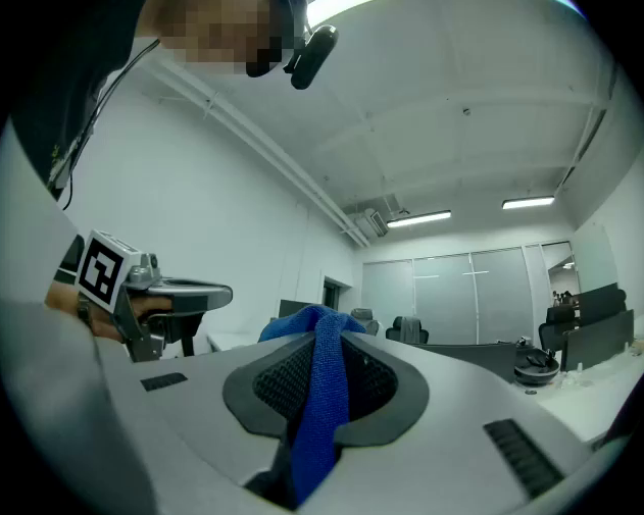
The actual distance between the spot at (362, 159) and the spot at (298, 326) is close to 2.84 metres.
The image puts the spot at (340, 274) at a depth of 3.22 metres.
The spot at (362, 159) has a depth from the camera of 2.28 metres.
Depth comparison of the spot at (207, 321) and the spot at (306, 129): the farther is the spot at (306, 129).
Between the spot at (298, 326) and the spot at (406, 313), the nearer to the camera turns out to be the spot at (298, 326).
